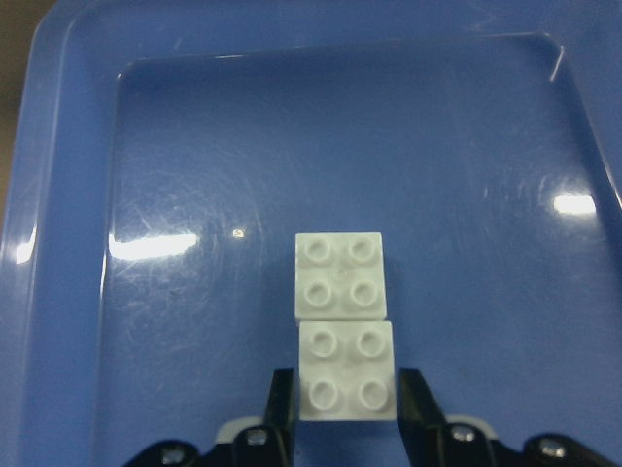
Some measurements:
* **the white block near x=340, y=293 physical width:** 3.2 centimeters
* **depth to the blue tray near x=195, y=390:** 16.8 centimeters
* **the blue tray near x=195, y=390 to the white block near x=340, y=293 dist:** 6.6 centimeters
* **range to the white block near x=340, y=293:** 16.2 centimeters
